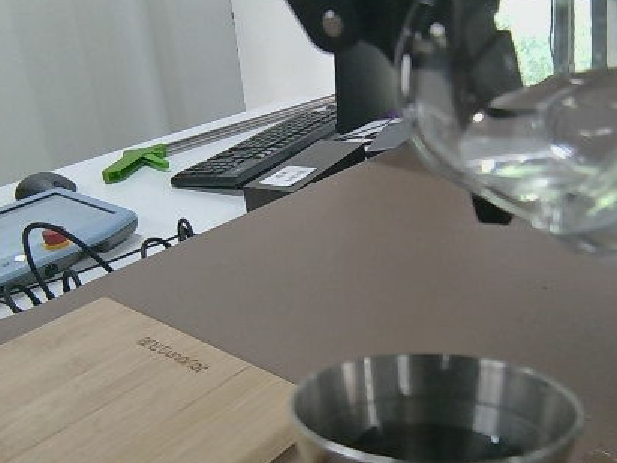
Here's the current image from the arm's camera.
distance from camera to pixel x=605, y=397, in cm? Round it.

42cm.

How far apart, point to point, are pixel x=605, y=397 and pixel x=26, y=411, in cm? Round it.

36cm.

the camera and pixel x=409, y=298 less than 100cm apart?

Yes.

